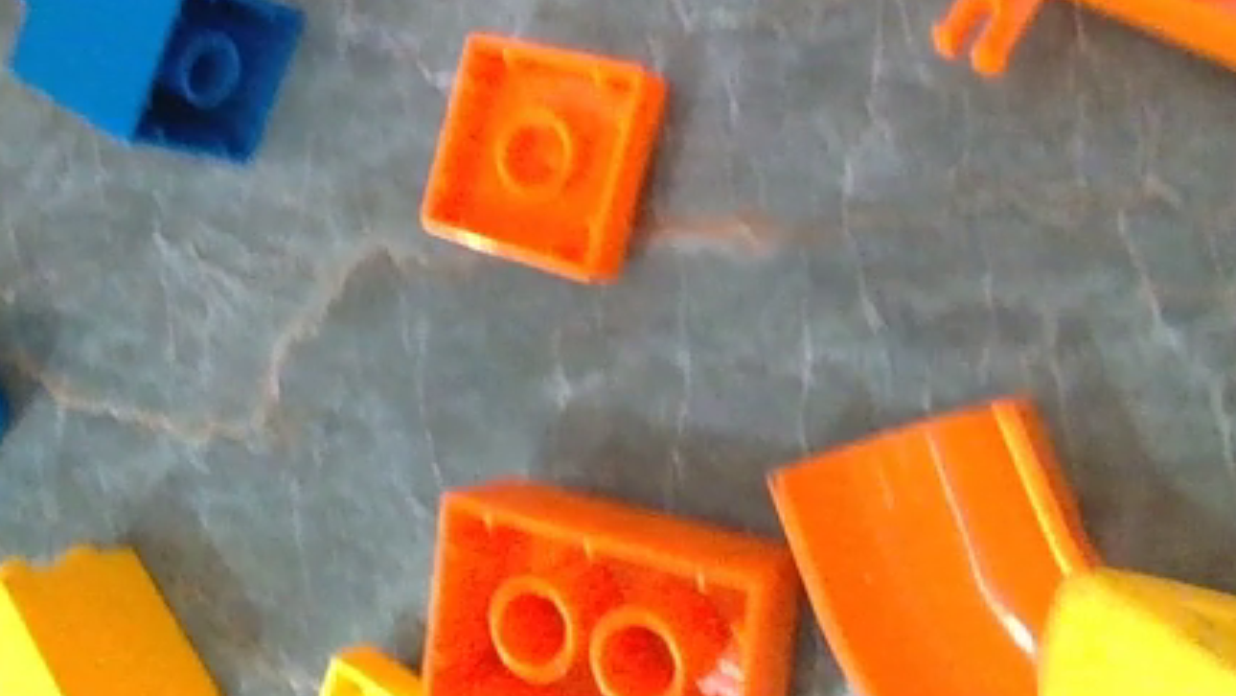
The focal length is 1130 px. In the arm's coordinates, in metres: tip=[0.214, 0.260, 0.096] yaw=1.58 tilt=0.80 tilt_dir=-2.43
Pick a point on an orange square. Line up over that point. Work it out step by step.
Orange square: pixel (550, 125)
Spot straight below the gripper: (787, 505)
Error right in the image ≈ -0.031 m
Error up in the image ≈ 0.057 m
Image right, in the arm's axes = (cos(yaw), sin(yaw)) = (cos(1.58), sin(1.58)) = (-0.009, 1.000)
Image up, in the arm's axes = (-sin(yaw), cos(yaw)) = (-1.000, -0.009)
Move = error right × image right + error up × image up = -0.031 × (-0.009, 1.000) + 0.057 × (-1.000, -0.009) = (-0.057, -0.032) m
Goal = tip + move = (0.214, 0.260) + (-0.057, -0.032) = (0.157, 0.228) m
Distance to move = √((-0.057)² + (-0.032)²) = 0.065 m
Lined up before the move (within 0.02 m)? 0.065 ≥ 0.02, so no
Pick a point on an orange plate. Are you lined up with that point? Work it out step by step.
Orange plate: pixel (613, 634)
Spot straight below the gripper: (787, 505)
Error right in the image ≈ -0.017 m
Error up in the image ≈ -0.016 m
Image right, in the arm's axes = (cos(yaw), sin(yaw)) = (cos(1.58), sin(1.58)) = (-0.009, 1.000)
Image up, in the arm's axes = (-sin(yaw), cos(yaw)) = (-1.000, -0.009)
Move = error right × image right + error up × image up = -0.017 × (-0.009, 1.000) + (-0.016) × (-1.000, -0.009) = (0.016, -0.017) m
Goal = tip + move = (0.214, 0.260) + (0.016, -0.017) = (0.230, 0.243) m
Distance to move = √(0.016² + (-0.017)²) = 0.023 m
Lined up (within 0.02 m)? 0.023 ≥ 0.02, so no
